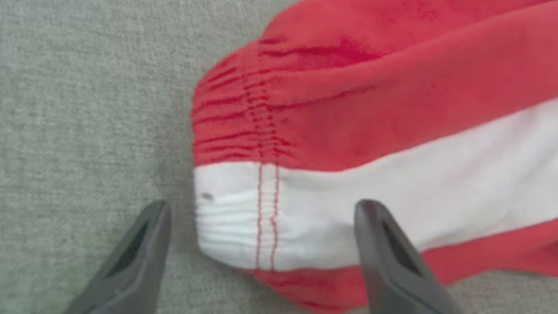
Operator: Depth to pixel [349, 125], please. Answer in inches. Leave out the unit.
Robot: 4.4
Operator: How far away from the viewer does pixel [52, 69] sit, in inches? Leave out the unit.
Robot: 4.4
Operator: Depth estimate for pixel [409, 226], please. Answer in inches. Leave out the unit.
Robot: 4.5
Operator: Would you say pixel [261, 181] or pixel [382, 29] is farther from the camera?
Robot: pixel [382, 29]
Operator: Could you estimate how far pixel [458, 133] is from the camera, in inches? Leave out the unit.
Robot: 5.0
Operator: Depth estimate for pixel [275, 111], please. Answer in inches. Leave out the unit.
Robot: 4.2
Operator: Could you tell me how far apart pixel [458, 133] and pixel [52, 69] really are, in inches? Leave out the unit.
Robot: 4.2
